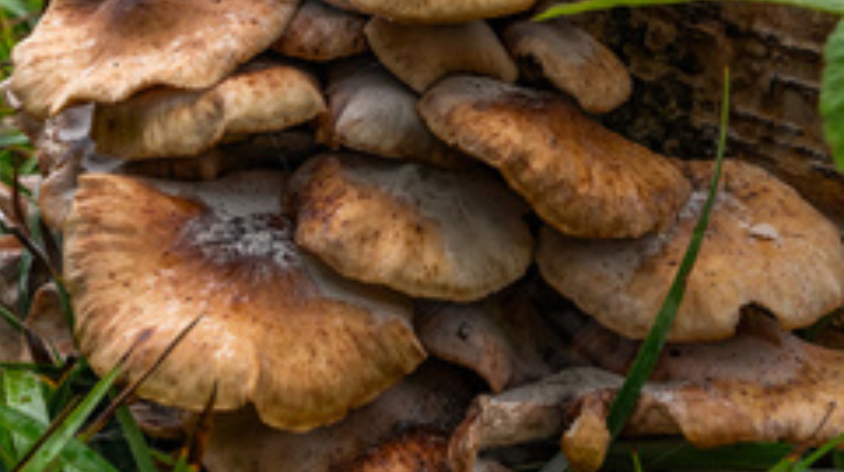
1. What is the depth value of the speckled mushroom cap at column 225, row 302, in centimetres? No need to be exact.
The camera is 48 cm from the speckled mushroom cap at column 225, row 302.
2. camera to the spot at column 407, row 54 distance pls
Measure in centimetres. No need to be exact.
Somewhere near 50 cm.
3. Could you estimate how far the spot at column 89, row 260 is from the camera, in centimetres? No need to be exact.
Its depth is about 49 cm.
4. Straight-line distance, the speckled mushroom cap at column 225, row 302 to the spot at column 89, row 260, in centimetres? No need to be exact.
Looks like 4 cm.
5. Give me the range from the camera to the spot at column 274, row 194. Measure in centimetres. No need to be exact.
Approximately 52 cm.
6. What's the distance between the spot at column 12, row 281 and the spot at column 407, row 54, in centimetres? No need to be exact.
They're about 17 cm apart.
7. Give me the depth of the spot at column 12, row 281. Measure in centimetres. No need to be exact.
60 cm or so.
